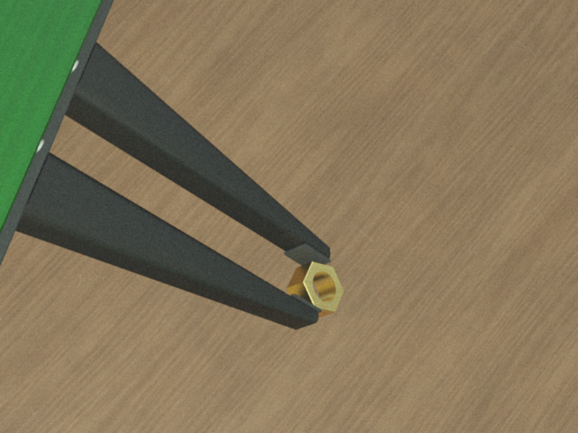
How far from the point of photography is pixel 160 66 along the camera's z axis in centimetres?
58.0

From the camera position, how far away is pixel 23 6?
0.909 ft

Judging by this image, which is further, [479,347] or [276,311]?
[479,347]

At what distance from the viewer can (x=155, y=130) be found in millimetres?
309

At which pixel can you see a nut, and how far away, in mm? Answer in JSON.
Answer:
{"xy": [324, 285], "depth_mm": 355}

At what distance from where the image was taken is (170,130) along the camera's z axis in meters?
0.31

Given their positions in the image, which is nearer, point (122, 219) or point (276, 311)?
point (122, 219)

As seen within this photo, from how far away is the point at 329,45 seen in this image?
58.3cm

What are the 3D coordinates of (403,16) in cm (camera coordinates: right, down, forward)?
(7.8, -13.5, 58.9)

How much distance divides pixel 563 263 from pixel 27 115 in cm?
37.1

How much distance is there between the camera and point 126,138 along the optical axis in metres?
0.31

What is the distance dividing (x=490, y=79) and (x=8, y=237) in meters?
0.40

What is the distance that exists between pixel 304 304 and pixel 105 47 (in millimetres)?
319

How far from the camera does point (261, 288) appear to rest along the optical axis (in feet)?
1.05

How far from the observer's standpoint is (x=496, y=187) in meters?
0.55

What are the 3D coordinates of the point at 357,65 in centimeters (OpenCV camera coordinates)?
(4.6, -10.1, 57.8)

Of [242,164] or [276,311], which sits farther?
[242,164]

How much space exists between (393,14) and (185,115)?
0.16m
